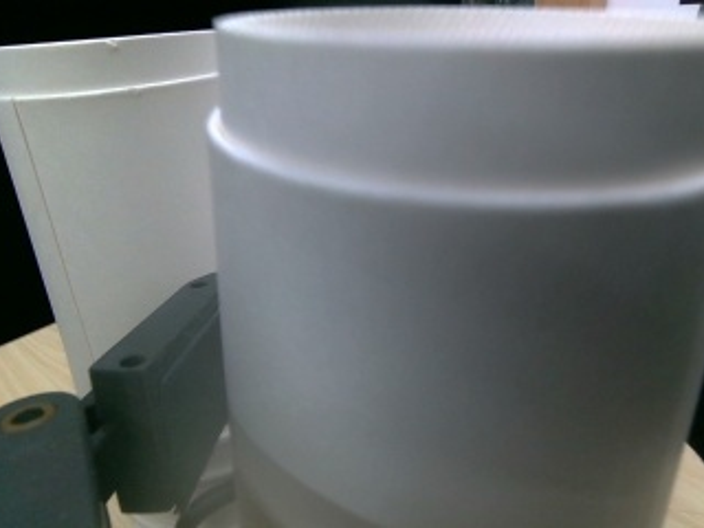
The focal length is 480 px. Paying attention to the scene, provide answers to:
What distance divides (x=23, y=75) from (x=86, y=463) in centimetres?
9.5

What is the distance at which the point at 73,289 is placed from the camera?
0.131m

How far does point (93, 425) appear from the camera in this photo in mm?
69

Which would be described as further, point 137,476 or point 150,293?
point 150,293

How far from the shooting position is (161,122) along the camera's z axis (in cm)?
11.8

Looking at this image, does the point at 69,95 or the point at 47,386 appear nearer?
the point at 69,95

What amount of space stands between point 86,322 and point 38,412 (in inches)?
2.90

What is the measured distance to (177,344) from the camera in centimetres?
7.4

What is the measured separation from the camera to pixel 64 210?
0.122m

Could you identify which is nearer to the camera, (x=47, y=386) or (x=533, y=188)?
(x=533, y=188)

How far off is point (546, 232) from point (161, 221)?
10.3 centimetres

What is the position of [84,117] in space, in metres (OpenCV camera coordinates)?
(-0.061, -0.033, 0.114)

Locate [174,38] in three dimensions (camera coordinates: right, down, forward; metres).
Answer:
(-0.042, -0.054, 0.117)

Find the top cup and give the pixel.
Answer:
[480, 287]

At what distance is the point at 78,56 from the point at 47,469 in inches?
3.61

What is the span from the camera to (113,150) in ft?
0.384

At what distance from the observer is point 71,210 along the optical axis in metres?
0.122

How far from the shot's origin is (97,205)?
0.398 ft
